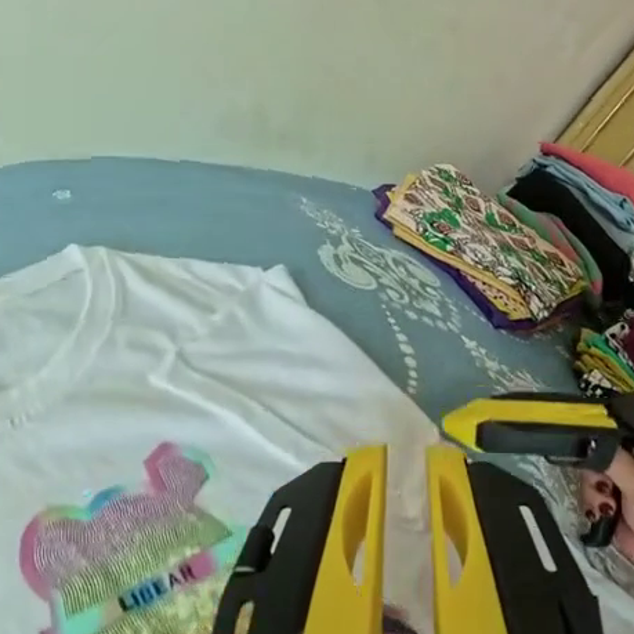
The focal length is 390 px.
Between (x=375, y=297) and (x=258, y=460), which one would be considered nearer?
(x=258, y=460)

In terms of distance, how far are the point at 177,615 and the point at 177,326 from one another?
26.5 centimetres

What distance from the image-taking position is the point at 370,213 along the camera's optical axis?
955 millimetres

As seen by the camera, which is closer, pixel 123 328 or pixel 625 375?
pixel 123 328

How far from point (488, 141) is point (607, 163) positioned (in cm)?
42.3

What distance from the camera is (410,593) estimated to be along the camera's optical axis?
0.731 feet

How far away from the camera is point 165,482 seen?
24.7cm

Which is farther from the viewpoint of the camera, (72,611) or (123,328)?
(123,328)

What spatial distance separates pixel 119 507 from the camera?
22.0 cm

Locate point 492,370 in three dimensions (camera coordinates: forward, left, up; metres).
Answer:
(0.573, -0.275, -0.074)

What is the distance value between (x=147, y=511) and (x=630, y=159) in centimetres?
188.9

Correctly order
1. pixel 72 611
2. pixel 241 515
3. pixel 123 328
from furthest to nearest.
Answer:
1. pixel 123 328
2. pixel 241 515
3. pixel 72 611

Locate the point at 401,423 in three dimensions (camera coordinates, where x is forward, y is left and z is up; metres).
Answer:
(0.379, -0.085, -0.105)

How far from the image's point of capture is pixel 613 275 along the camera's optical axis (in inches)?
39.38

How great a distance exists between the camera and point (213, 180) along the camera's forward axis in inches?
28.27

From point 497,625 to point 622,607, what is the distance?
44.3 cm

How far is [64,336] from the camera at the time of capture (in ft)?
1.05

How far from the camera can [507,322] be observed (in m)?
0.73

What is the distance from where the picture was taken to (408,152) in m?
1.16

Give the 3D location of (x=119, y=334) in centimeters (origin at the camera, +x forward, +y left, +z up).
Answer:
(34.6, 18.0, -0.5)

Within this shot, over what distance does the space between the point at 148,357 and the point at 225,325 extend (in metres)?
0.10

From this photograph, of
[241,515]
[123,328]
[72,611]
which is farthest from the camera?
[123,328]

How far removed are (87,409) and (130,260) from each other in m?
0.21
